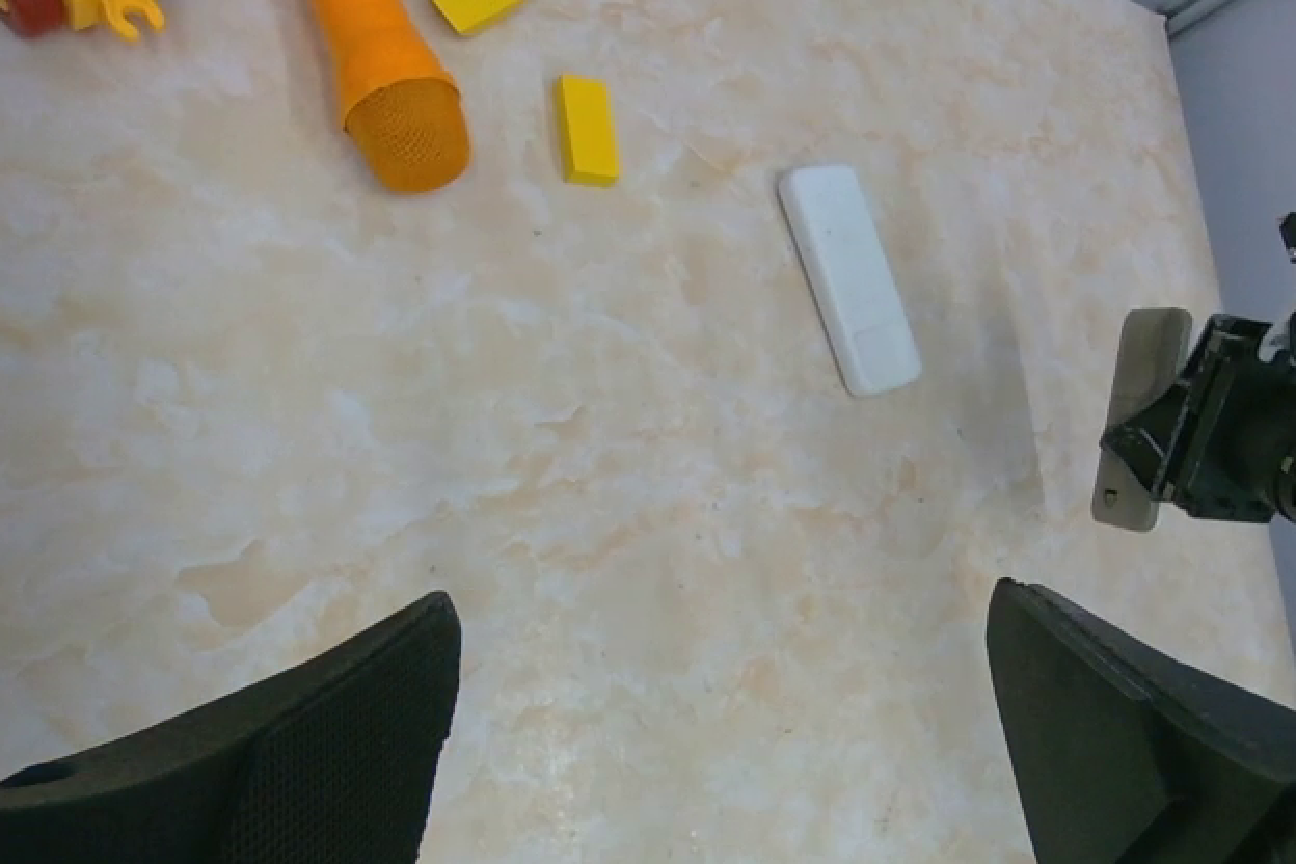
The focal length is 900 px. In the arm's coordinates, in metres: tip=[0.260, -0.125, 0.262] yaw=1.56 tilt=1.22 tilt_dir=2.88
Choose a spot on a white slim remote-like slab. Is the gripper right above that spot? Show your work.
White slim remote-like slab: pixel (848, 271)
Where the gripper would land: (384, 682)
Offset right in the picture ≈ 0.222 m
Offset up in the picture ≈ 0.235 m
Picture right, in the arm's axes = (cos(yaw), sin(yaw)) = (cos(1.56), sin(1.56)) = (0.011, 1.000)
Picture up, in the arm's axes = (-sin(yaw), cos(yaw)) = (-1.000, 0.011)
Move = offset right · picture right + offset up · picture up = 0.222 · (0.011, 1.000) + 0.235 · (-1.000, 0.011) = (-0.233, 0.225) m
Goal = tip + move = (0.260, -0.125) + (-0.233, 0.225) = (0.027, 0.100) m
Distance to move = √((-0.233)² + 0.225²) = 0.324 m
Lined up (within 0.02 m)? 0.324 ≥ 0.02, so no
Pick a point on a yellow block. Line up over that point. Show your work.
Yellow block: pixel (584, 115)
Where the gripper would land: (384, 682)
Offset right in the picture ≈ 0.059 m
Offset up in the picture ≈ 0.270 m
Picture right, in the arm's axes = (cos(yaw), sin(yaw)) = (cos(1.56), sin(1.56)) = (0.011, 1.000)
Picture up, in the arm's axes = (-sin(yaw), cos(yaw)) = (-1.000, 0.011)
Move = offset right · picture right + offset up · picture up = 0.059 · (0.011, 1.000) + 0.270 · (-1.000, 0.011) = (-0.269, 0.062) m
Goal = tip + move = (0.260, -0.125) + (-0.269, 0.062) = (-0.009, -0.063) m
Distance to move = √((-0.269)² + 0.062²) = 0.276 m
Lined up already (within 0.02 m)? 0.276 ≥ 0.02, so no
